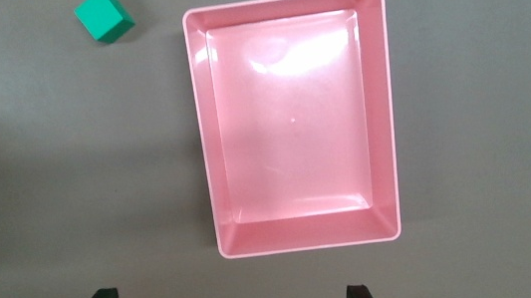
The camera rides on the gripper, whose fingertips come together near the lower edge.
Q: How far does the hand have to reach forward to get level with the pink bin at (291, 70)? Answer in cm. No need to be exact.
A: 42
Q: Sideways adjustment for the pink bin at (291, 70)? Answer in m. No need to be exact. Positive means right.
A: 0.06
